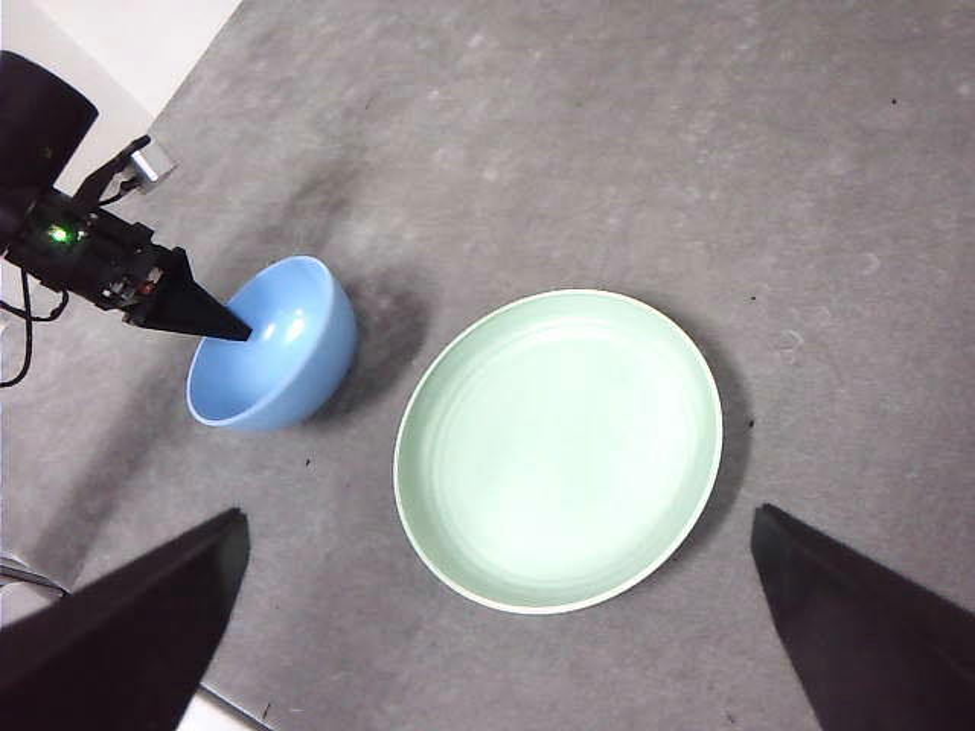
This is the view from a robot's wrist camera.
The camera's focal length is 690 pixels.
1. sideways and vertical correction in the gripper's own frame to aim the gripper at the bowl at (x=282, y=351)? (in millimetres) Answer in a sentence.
In the tool frame, pointing the fingers straight at the bowl at (x=282, y=351) calls for a shift of 166 mm left and 109 mm down.
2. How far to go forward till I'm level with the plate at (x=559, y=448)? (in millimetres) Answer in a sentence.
The approach-axis offset between the TCP and the plate at (x=559, y=448) is 259 mm.
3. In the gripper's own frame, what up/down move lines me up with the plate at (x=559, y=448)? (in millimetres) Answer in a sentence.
The TCP, moving up or down in gripper coordinates to center on the plate at (x=559, y=448), needs to go 123 mm down.
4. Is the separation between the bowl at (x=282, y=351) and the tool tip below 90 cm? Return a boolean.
True
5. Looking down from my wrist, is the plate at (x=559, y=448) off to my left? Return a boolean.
False
